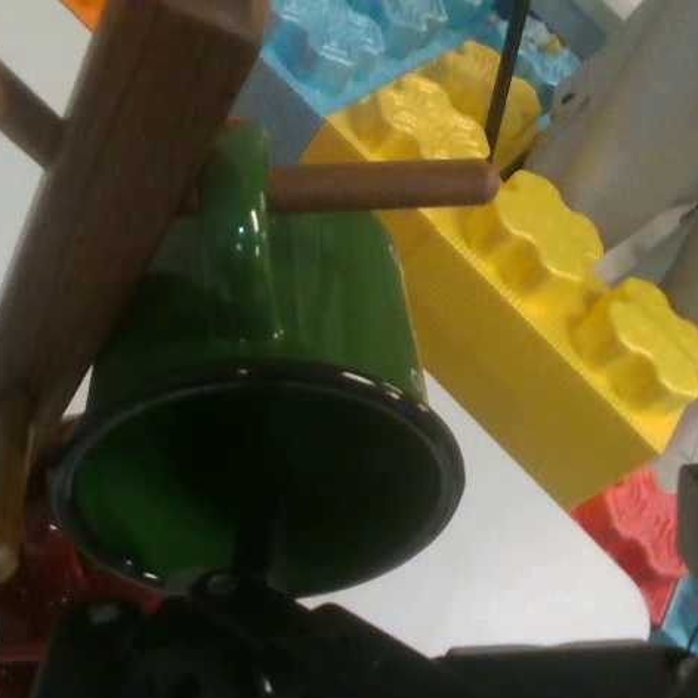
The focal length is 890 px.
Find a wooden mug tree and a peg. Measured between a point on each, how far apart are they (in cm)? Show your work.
Wooden mug tree: pixel (90, 295), depth ≈ 17.8 cm
Peg: pixel (385, 182), depth ≈ 16.8 cm
Difference across the image ≈ 6.1 cm
Depth difference = 17.8 - 16.8 = 1.0 cm
Straight-line distance = √(difference across the image² + depth difference²) = √(6.1² + 1.0²) = 6.2 cm
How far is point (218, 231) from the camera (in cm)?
16.1
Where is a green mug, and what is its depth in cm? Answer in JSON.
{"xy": [268, 370], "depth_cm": 16.5}
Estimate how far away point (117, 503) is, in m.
0.210
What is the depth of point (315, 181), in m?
0.169
